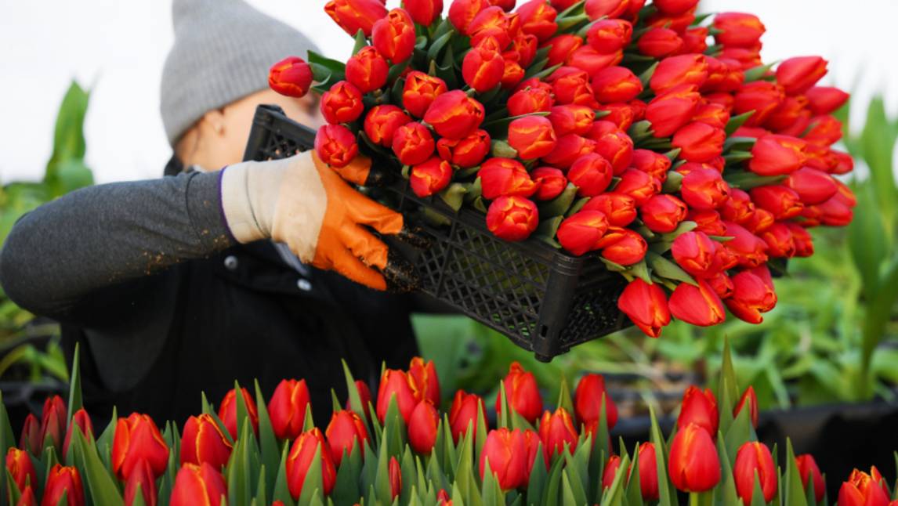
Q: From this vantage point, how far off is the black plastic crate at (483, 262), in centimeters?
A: Approx. 134.6cm
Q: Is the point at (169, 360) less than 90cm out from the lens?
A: No
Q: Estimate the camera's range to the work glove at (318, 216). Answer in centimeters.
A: Approx. 141.9cm
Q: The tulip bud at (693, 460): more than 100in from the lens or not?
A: No
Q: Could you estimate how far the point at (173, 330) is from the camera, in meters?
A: Approx. 1.778m
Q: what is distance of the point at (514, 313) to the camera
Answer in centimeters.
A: Approx. 133.1cm
